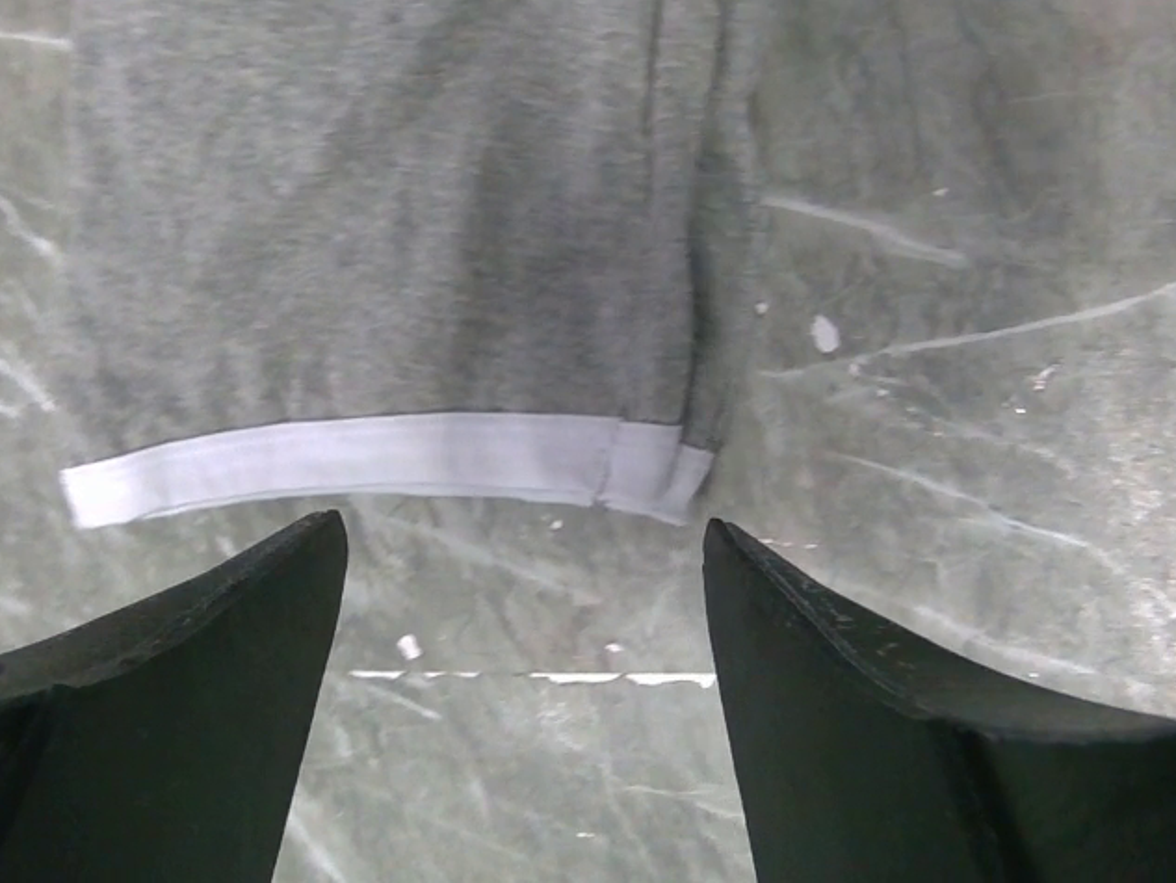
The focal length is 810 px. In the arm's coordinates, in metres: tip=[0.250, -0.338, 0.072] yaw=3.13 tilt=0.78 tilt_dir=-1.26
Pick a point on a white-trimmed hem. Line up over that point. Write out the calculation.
White-trimmed hem: pixel (571, 460)
Going straight down, the gripper lands at: (578, 494)
Gap right in the image ≈ -0.003 m
Gap up in the image ≈ 0.007 m
Image right, in the arm's axes = (cos(yaw), sin(yaw)) = (cos(3.13), sin(3.13)) = (-1.000, 0.012)
Image up, in the arm's axes = (-sin(yaw), cos(yaw)) = (-0.012, -1.000)
Move = gap right · image right + gap up · image up = -0.003 · (-1.000, 0.012) + 0.007 · (-0.012, -1.000) = (0.003, -0.007) m
Goal = tip + move = (0.250, -0.338) + (0.003, -0.007) = (0.253, -0.345) m
Length of the move = √(0.003² + (-0.007)²) = 0.008 m
Lined up to begin with (within 0.02 m)? 0.008 < 0.02, so yes
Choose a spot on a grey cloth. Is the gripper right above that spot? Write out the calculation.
Grey cloth: pixel (417, 181)
Going straight down, the gripper lands at: (578, 494)
Gap right in the image ≈ -0.049 m
Gap up in the image ≈ 0.073 m
Image right, in the arm's axes = (cos(yaw), sin(yaw)) = (cos(3.13), sin(3.13)) = (-1.000, 0.012)
Image up, in the arm's axes = (-sin(yaw), cos(yaw)) = (-0.012, -1.000)
Move = gap right · image right + gap up · image up = -0.049 · (-1.000, 0.012) + 0.073 · (-0.012, -1.000) = (0.048, -0.074) m
Goal = tip + move = (0.250, -0.338) + (0.048, -0.074) = (0.298, -0.412) m
Length of the move = √(0.048² + (-0.074)²) = 0.088 m
Lined up (within 0.02 m)? 0.088 ≥ 0.02, so no
